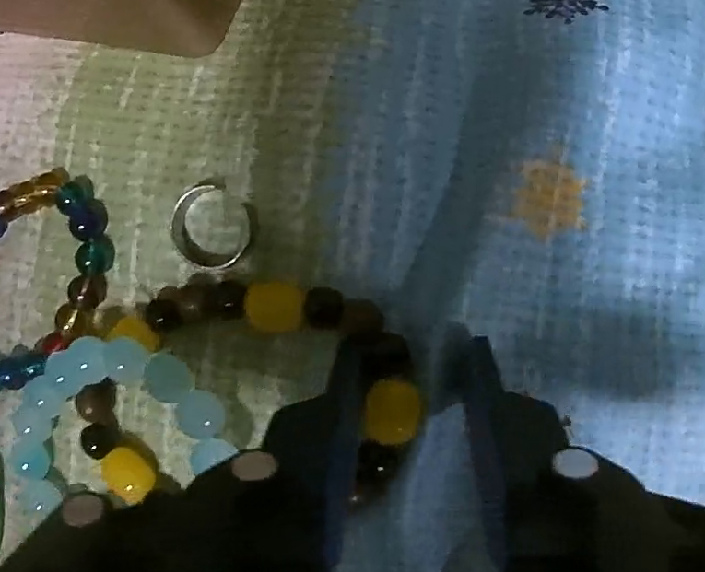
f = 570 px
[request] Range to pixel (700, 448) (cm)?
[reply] About 11.2 cm.
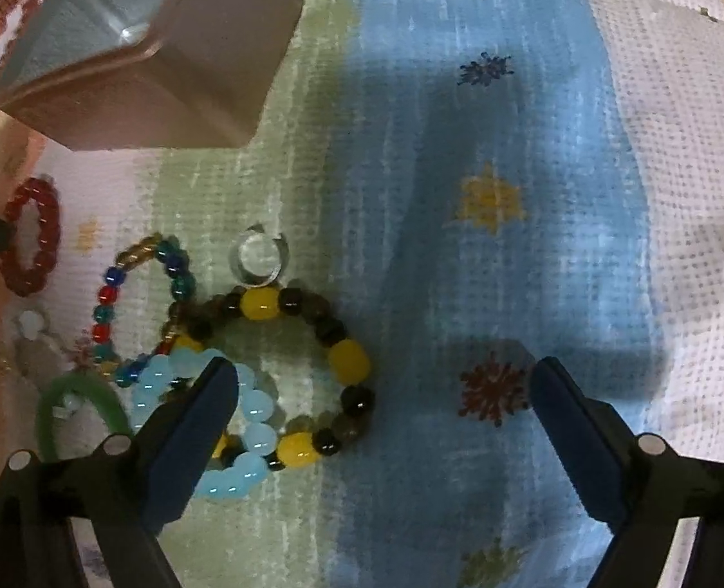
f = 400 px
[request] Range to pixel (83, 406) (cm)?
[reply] About 15.8 cm.
